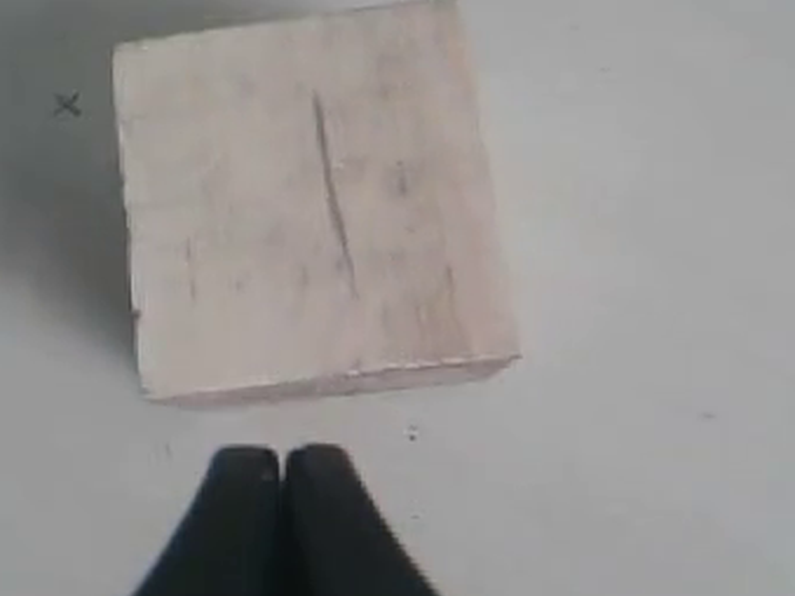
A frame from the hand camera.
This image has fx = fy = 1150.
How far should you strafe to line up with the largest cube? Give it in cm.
1.0 centimetres right
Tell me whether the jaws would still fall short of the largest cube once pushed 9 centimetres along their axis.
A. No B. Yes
B.
